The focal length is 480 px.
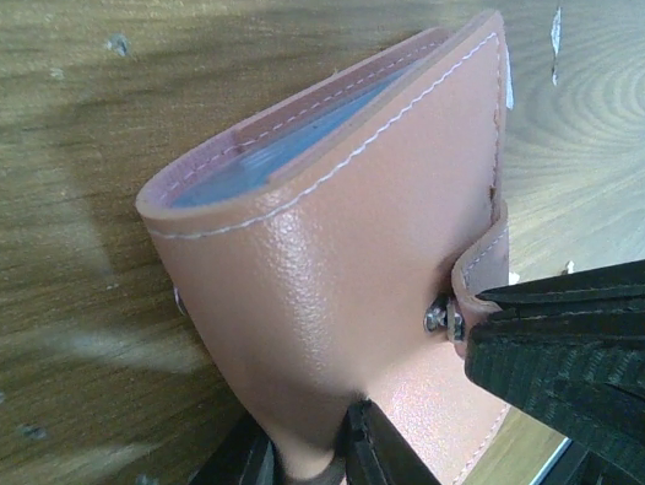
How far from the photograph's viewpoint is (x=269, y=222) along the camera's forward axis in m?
0.06

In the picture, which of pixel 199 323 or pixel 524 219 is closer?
pixel 199 323

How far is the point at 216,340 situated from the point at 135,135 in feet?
0.10

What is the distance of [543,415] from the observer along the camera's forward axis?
0.09m

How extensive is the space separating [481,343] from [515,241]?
8.6 centimetres

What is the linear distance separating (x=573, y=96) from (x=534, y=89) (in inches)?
1.30

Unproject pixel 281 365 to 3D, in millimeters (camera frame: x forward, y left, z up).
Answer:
(71, 6, -18)

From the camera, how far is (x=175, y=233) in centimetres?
6.0

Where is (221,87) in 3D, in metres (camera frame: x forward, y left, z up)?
(0.072, 0.015, 0.023)

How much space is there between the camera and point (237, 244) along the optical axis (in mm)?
60

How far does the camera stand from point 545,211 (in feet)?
0.58

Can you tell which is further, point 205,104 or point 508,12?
point 508,12

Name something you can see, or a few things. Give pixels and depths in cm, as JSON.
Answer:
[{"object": "blue card", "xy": [265, 165], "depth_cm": 6.7}, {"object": "table", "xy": [27, 270], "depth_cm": 5.8}, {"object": "card holder", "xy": [332, 270], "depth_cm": 7.2}]

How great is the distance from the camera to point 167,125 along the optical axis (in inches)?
2.66

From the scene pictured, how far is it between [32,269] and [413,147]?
5.9 cm

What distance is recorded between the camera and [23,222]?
0.06 m

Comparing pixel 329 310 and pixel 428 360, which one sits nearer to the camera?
pixel 329 310

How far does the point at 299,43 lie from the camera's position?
81mm
